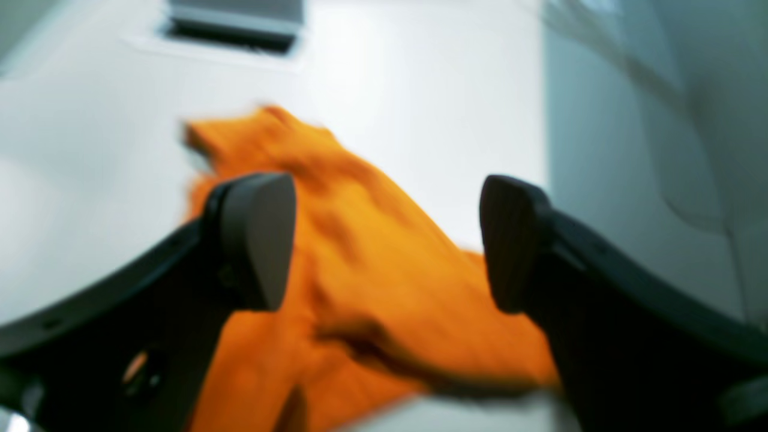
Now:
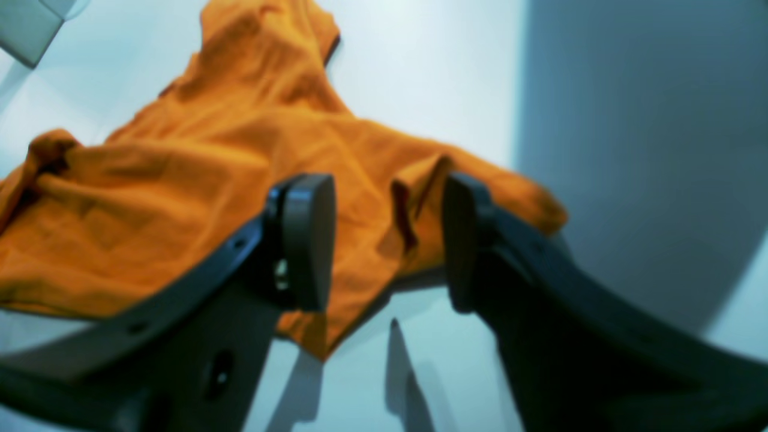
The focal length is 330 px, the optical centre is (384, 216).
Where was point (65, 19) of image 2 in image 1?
out of view
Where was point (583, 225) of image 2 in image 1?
out of view
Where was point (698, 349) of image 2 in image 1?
on the gripper
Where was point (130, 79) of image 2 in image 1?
[100, 223]
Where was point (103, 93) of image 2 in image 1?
[52, 232]
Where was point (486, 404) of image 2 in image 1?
out of view
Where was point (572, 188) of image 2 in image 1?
out of view
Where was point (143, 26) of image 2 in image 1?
[120, 149]
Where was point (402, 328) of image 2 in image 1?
out of view
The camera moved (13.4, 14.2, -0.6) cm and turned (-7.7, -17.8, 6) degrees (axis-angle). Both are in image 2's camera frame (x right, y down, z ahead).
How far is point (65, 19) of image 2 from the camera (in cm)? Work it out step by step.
In image 1: out of view, so can't triangulate
Estimated depth ≈ 49.3 cm
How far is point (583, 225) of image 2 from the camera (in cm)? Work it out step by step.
In image 1: out of view, so can't triangulate
Estimated depth ≈ 18.5 cm
